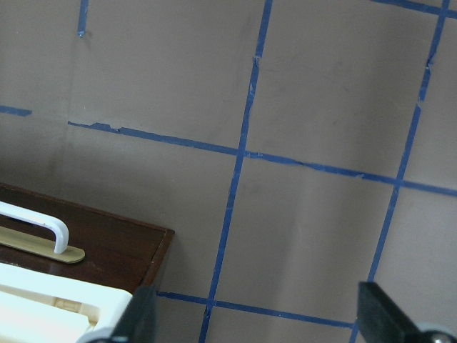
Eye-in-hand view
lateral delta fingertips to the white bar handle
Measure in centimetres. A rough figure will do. left 23 cm
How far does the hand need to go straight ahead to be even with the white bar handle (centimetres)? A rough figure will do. about 17 cm
